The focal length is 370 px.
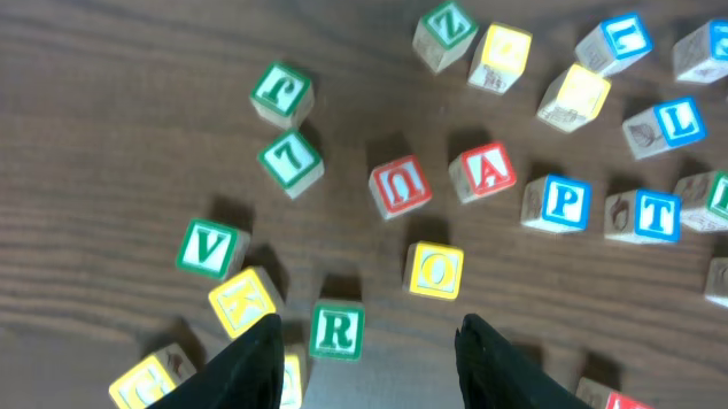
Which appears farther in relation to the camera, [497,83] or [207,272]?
[497,83]

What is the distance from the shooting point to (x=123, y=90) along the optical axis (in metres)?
0.264

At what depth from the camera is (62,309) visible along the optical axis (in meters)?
0.240

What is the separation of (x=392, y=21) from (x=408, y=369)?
0.250 m

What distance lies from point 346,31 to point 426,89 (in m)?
0.074

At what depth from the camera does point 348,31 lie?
278mm

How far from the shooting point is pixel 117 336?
0.239m

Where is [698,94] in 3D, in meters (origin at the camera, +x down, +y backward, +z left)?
(-0.086, -0.285, -0.261)

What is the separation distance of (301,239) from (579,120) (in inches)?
8.19

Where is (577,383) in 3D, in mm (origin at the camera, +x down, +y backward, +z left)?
(121, -248, -144)

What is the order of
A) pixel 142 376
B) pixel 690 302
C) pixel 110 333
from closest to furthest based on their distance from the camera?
pixel 142 376 < pixel 110 333 < pixel 690 302

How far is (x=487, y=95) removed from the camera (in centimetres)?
27.6

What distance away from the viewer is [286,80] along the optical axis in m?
0.238

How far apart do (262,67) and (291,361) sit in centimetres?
20.1

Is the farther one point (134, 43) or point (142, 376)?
point (134, 43)

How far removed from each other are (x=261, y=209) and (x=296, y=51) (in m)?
0.120

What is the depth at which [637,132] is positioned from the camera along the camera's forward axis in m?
0.266

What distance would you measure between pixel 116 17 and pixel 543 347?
1.257 ft

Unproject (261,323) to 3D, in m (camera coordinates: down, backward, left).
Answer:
(0.028, -0.087, 0.024)

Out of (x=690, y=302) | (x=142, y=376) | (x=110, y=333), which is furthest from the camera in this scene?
(x=690, y=302)

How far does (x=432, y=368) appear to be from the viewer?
24.5 centimetres

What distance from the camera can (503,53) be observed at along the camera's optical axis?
249 millimetres

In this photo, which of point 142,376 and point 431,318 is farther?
point 431,318
